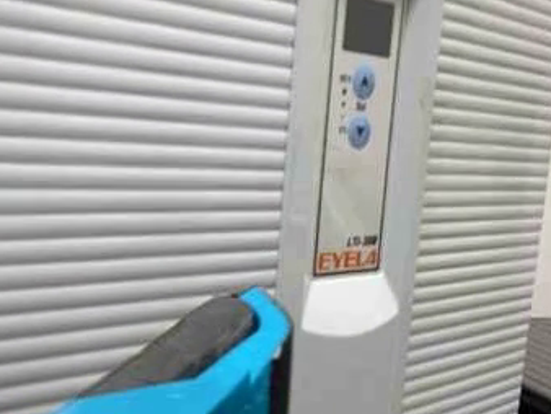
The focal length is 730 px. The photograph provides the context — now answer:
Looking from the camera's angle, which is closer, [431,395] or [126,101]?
[126,101]

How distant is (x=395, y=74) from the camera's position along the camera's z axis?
29.5cm

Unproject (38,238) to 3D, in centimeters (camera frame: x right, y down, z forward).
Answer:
(-6.8, 0.9, 20.4)

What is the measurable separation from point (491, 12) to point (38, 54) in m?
0.207

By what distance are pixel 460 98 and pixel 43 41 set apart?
18.8 centimetres

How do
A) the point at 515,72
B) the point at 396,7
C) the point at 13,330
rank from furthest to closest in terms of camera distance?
the point at 515,72
the point at 396,7
the point at 13,330

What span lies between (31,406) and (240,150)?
105 mm

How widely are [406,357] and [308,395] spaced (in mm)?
56

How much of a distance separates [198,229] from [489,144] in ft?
0.531

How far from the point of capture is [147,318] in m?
0.231

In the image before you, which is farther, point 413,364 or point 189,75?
point 413,364

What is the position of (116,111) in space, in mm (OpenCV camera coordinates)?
(-47, -28, 215)

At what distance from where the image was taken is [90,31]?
0.207 m

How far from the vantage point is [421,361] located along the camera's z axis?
1.079 feet

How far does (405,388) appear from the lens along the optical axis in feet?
1.061

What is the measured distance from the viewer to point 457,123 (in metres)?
0.323

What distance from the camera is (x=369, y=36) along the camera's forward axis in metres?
0.282

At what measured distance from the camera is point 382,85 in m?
0.291

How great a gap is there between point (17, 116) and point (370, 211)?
0.149m

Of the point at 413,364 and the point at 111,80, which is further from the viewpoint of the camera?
the point at 413,364

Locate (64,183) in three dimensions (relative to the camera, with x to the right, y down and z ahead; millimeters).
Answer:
(-61, -7, 207)

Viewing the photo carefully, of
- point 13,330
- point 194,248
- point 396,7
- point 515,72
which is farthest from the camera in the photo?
point 515,72

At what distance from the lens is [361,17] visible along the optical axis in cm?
27.8
